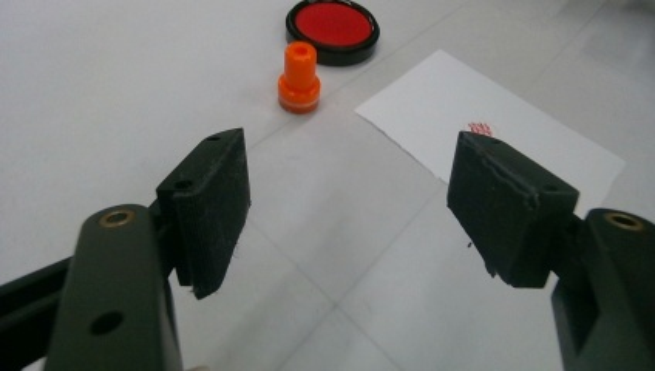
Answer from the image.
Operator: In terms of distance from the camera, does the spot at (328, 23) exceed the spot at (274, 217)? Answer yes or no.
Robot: Yes
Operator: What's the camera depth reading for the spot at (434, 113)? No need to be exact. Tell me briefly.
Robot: Around 22 cm.
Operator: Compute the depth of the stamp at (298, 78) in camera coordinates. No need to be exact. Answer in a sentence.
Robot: It's 19 cm away.
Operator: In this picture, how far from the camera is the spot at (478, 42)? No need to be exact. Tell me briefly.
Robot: Estimated at 27 cm.
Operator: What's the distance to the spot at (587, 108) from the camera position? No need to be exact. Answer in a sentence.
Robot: The camera is 24 cm from the spot at (587, 108).
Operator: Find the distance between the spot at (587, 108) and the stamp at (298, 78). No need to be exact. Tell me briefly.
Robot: Roughly 21 cm.
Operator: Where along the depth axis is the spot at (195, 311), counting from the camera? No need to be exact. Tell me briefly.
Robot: 14 cm.
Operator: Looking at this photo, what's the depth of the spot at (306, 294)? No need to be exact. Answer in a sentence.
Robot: I'd say 15 cm.
